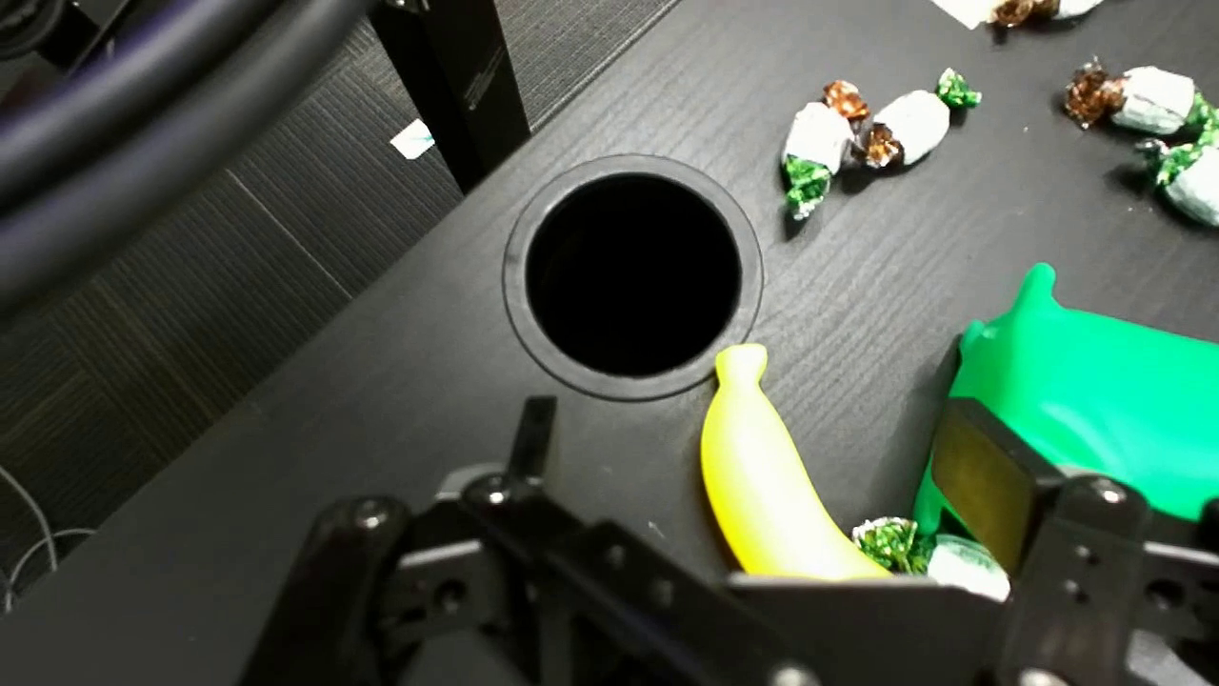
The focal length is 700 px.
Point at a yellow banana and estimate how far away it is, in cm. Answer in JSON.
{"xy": [762, 467], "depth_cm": 21.2}
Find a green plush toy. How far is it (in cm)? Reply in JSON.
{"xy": [1106, 381], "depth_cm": 17.6}
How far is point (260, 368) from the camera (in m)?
1.01
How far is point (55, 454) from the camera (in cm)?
98.4
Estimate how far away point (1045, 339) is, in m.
0.18
